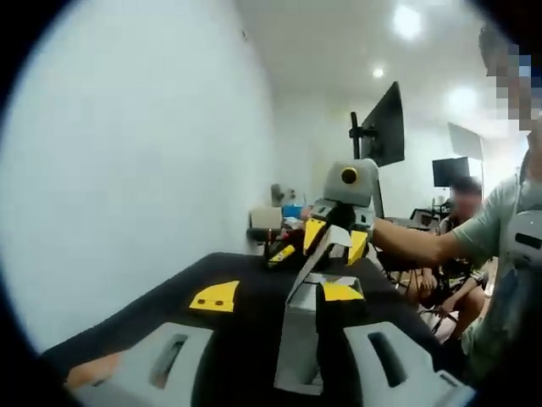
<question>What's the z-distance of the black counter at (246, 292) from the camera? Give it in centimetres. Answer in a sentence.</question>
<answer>The black counter at (246, 292) is at a depth of 43.4 cm.</answer>
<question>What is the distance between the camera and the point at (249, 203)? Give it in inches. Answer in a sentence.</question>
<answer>The distance between the lens and the point at (249, 203) is 52.4 in.</answer>
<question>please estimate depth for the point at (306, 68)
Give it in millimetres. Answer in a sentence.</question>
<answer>Seen from the camera, the point at (306, 68) lies at a depth of 1705 mm.</answer>
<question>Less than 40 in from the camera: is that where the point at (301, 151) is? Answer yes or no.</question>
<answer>No.</answer>
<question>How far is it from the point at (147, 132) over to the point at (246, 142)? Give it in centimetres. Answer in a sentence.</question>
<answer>The real-world distance between the point at (147, 132) and the point at (246, 142) is approximately 90.2 cm.</answer>
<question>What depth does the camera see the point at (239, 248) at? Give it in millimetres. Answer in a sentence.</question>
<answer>In this image, the depth of the point at (239, 248) is roughly 1093 mm.</answer>
